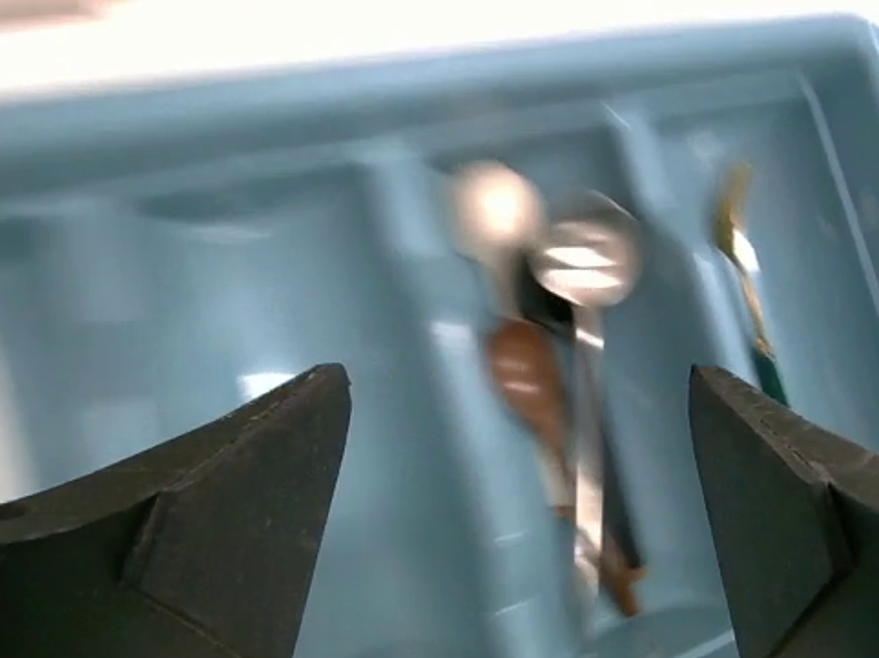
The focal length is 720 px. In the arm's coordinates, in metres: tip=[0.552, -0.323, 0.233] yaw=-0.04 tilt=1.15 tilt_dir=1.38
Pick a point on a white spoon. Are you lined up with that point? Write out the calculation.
White spoon: pixel (495, 201)
Spot straight below the gripper: (394, 431)
Offset right in the picture ≈ 0.040 m
Offset up in the picture ≈ 0.108 m
Picture right, in the arm's axes = (cos(yaw), sin(yaw)) = (cos(-0.04), sin(-0.04)) = (0.999, -0.040)
Picture up, in the arm's axes = (-sin(yaw), cos(yaw)) = (0.040, 0.999)
Move = offset right · picture right + offset up · picture up = 0.040 · (0.999, -0.040) + 0.108 · (0.040, 0.999) = (0.044, 0.106) m
New position = tip + move = (0.552, -0.323) + (0.044, 0.106) = (0.596, -0.217) m
Distance to move = √(0.044² + 0.106²) = 0.115 m
Lined up (within 0.02 m)? 0.115 ≥ 0.02, so no
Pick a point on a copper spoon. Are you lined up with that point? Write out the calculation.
Copper spoon: pixel (527, 374)
Spot straight below the gripper: (394, 431)
Offset right in the picture ≈ 0.059 m
Offset up in the picture ≈ 0.026 m
Picture right, in the arm's axes = (cos(yaw), sin(yaw)) = (cos(-0.04), sin(-0.04)) = (0.999, -0.040)
Picture up, in the arm's axes = (-sin(yaw), cos(yaw)) = (0.040, 0.999)
Move = offset right · picture right + offset up · picture up = 0.059 · (0.999, -0.040) + 0.026 · (0.040, 0.999) = (0.060, 0.024) m
New position = tip + move = (0.552, -0.323) + (0.060, 0.024) = (0.612, -0.299) m
Distance to move = √(0.060² + 0.024²) = 0.065 m
Lined up (within 0.02 m)? 0.065 ≥ 0.02, so no
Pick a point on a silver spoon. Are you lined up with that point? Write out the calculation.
Silver spoon: pixel (586, 259)
Spot straight below the gripper: (394, 431)
Offset right in the picture ≈ 0.082 m
Offset up in the picture ≈ 0.080 m
Picture right, in the arm's axes = (cos(yaw), sin(yaw)) = (cos(-0.04), sin(-0.04)) = (0.999, -0.040)
Picture up, in the arm's axes = (-sin(yaw), cos(yaw)) = (0.040, 0.999)
Move = offset right · picture right + offset up · picture up = 0.082 · (0.999, -0.040) + 0.080 · (0.040, 0.999) = (0.085, 0.077) m
New position = tip + move = (0.552, -0.323) + (0.085, 0.077) = (0.637, -0.246) m
Distance to move = √(0.085² + 0.077²) = 0.115 m
Lined up (within 0.02 m)? 0.115 ≥ 0.02, so no
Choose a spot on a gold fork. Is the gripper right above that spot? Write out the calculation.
Gold fork: pixel (741, 246)
Spot straight below the gripper: (394, 431)
Offset right in the picture ≈ 0.189 m
Offset up in the picture ≈ 0.106 m
Picture right, in the arm's axes = (cos(yaw), sin(yaw)) = (cos(-0.04), sin(-0.04)) = (0.999, -0.040)
Picture up, in the arm's axes = (-sin(yaw), cos(yaw)) = (0.040, 0.999)
Move = offset right · picture right + offset up · picture up = 0.189 · (0.999, -0.040) + 0.106 · (0.040, 0.999) = (0.193, 0.098) m
New position = tip + move = (0.552, -0.323) + (0.193, 0.098) = (0.745, -0.225) m
Distance to move = √(0.193² + 0.098²) = 0.216 m
Lined up (within 0.02 m)? 0.216 ≥ 0.02, so no
